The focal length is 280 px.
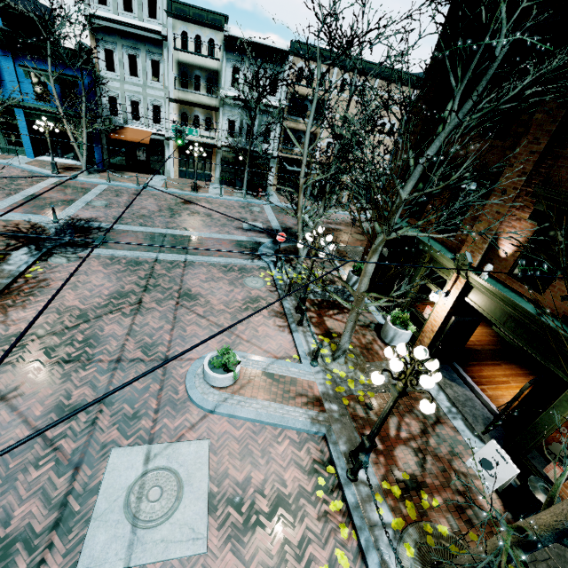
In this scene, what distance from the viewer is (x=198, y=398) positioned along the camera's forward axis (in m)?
7.46

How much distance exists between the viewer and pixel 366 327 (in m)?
11.7

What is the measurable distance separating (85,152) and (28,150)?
603 cm

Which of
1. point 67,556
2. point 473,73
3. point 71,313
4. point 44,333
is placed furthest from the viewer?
point 71,313

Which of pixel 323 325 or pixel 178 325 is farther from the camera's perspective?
pixel 323 325

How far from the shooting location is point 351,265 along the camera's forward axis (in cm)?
1658

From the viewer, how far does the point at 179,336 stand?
945 centimetres

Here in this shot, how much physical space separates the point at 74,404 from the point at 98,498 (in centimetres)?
243

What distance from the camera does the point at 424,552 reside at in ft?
18.2

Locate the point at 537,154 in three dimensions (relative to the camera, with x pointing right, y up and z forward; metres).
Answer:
(6.04, 3.08, 6.77)

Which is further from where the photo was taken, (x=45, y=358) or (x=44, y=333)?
(x=44, y=333)

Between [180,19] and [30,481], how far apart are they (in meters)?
28.0

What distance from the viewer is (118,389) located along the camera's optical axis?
6.32 ft

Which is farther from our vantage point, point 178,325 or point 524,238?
point 178,325

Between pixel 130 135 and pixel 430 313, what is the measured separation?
2522 cm

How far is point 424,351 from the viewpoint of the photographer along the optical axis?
16.2 ft

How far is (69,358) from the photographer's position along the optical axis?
8.00 m

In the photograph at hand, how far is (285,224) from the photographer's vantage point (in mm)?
21125

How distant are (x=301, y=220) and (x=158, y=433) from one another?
9.64m

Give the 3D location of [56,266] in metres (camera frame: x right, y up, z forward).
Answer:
(-9.24, 0.70, 11.52)

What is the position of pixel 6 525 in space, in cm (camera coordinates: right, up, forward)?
(-480, -419, 492)

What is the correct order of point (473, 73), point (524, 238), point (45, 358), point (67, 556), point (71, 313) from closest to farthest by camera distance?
point (67, 556)
point (473, 73)
point (524, 238)
point (45, 358)
point (71, 313)

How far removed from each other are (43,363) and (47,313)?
2.29m
